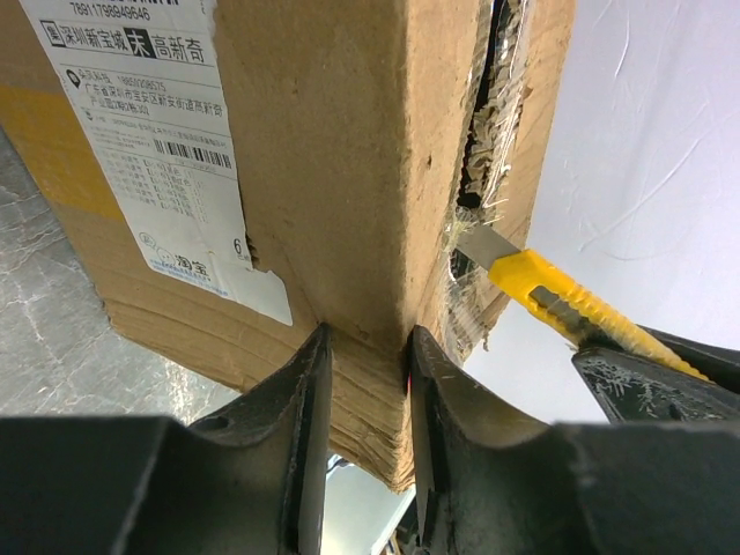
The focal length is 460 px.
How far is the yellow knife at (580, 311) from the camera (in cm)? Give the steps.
Real size ≈ 1.9 cm
Endpoints: (563, 335), (592, 295)
Size in the image = sqrt((592 - 563)^2 + (335 - 295)^2) = 49 px
Distance = focal length * real size / size in the image = 460 * 1.9 / 49 = 17.8 cm
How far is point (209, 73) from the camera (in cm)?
10.6
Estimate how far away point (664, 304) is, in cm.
62.8
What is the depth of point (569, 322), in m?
0.17
